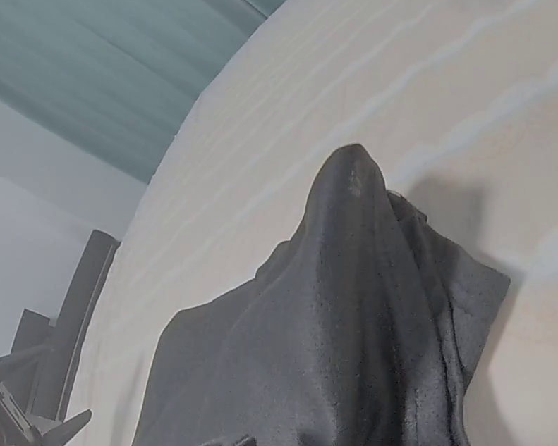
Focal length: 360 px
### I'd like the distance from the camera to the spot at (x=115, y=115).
Somewhere near 2247mm.

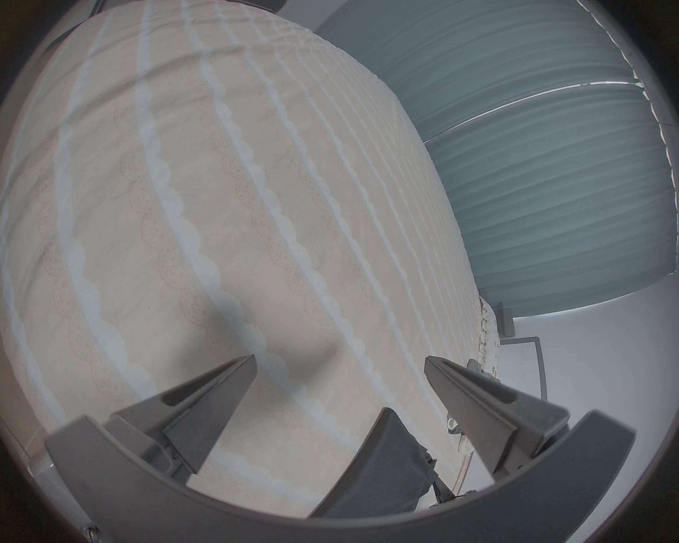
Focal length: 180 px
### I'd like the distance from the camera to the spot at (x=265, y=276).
Somewhere near 138mm.

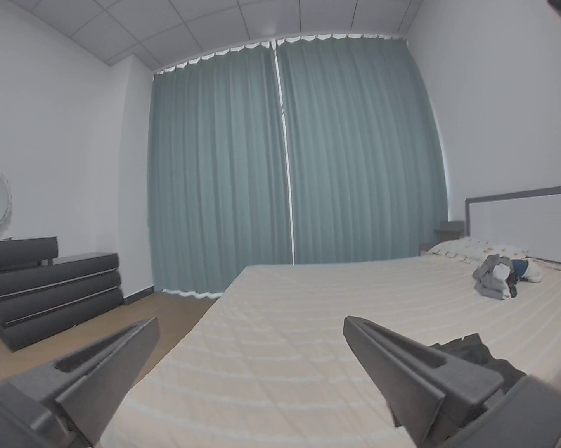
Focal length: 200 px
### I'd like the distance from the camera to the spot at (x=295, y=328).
Somewhere near 614mm.

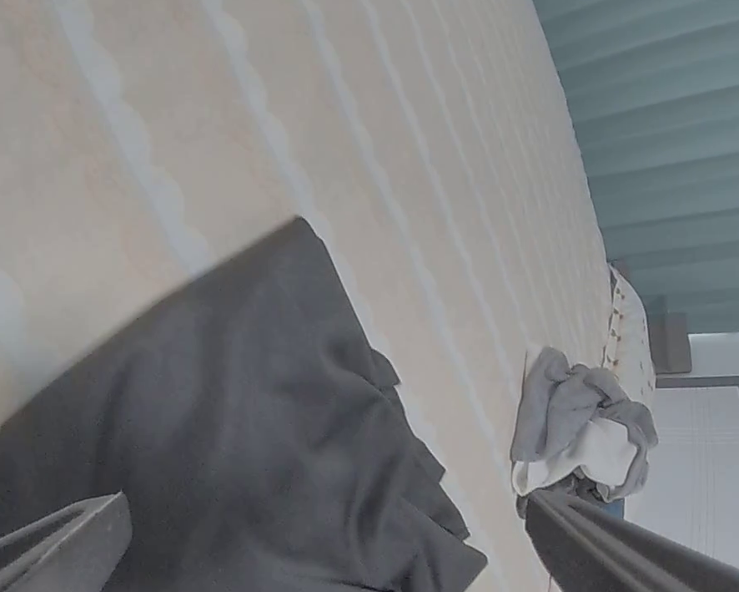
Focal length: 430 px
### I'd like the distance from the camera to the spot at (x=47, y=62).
Somewhere near 122mm.

